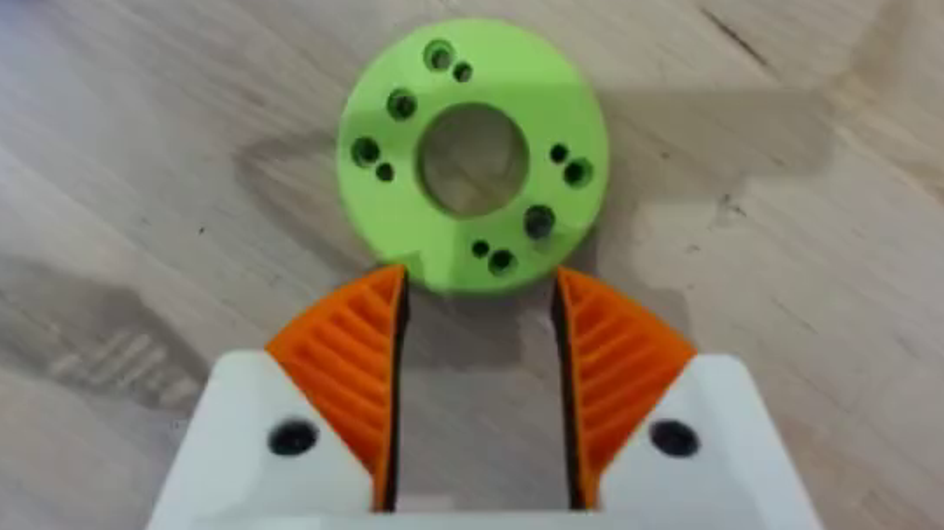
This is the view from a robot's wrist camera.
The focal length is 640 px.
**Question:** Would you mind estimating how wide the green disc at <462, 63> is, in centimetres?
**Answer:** 8.7 cm

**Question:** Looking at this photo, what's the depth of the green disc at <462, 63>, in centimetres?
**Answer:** 20.2 cm

